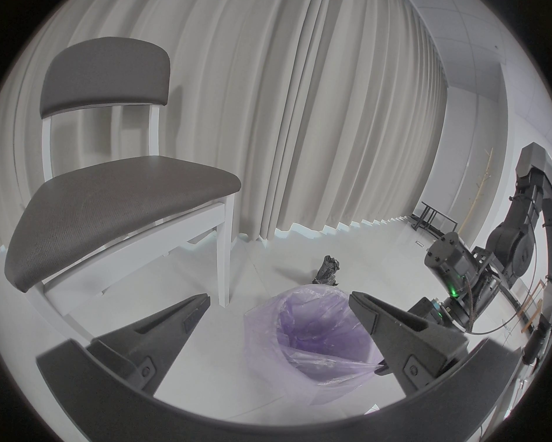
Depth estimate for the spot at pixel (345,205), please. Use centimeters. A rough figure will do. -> It's roughly 104 cm from the lens.
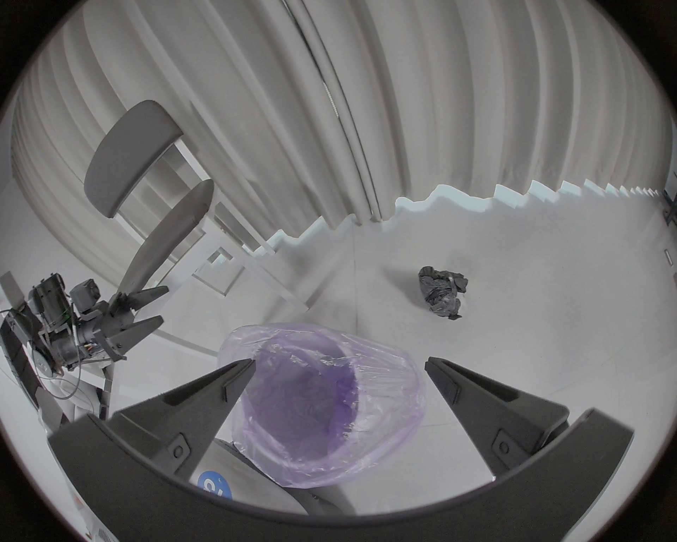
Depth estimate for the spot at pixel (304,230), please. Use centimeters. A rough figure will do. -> It's roughly 80 cm from the lens.
